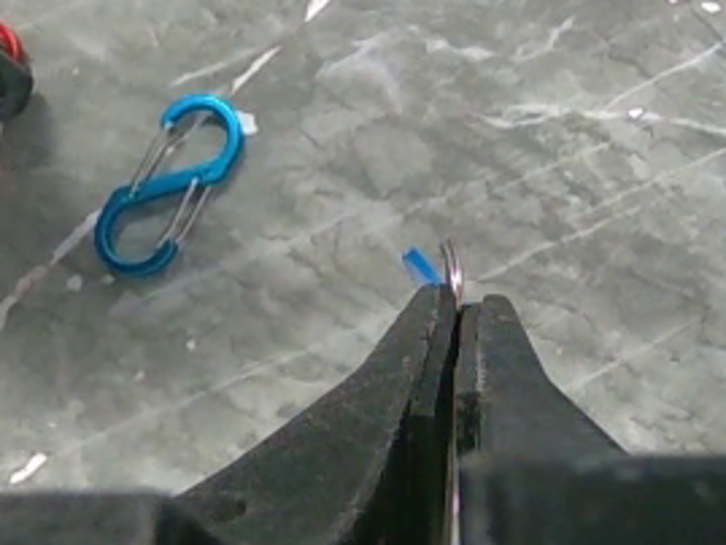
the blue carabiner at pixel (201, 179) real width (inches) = 0.8
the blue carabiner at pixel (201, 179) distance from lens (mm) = 278
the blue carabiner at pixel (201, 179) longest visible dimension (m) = 0.052
